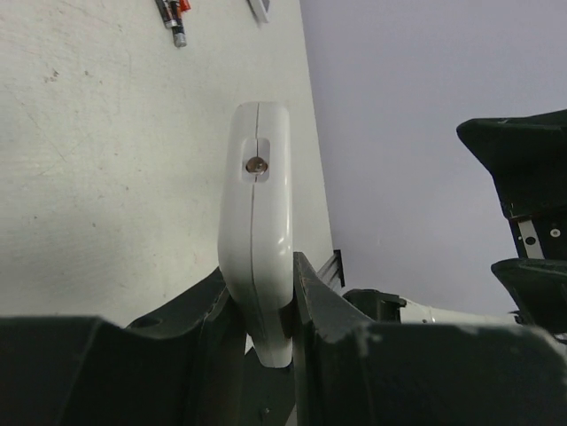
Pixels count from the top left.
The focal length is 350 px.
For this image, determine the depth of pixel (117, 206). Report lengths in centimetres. ~24.1cm
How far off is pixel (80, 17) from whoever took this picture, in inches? ~8.9in
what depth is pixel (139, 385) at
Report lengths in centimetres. ~4.2cm
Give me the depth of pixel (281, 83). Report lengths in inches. ~23.2in
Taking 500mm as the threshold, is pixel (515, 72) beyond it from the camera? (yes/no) yes
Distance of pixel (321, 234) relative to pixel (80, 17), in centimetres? ~57.8cm
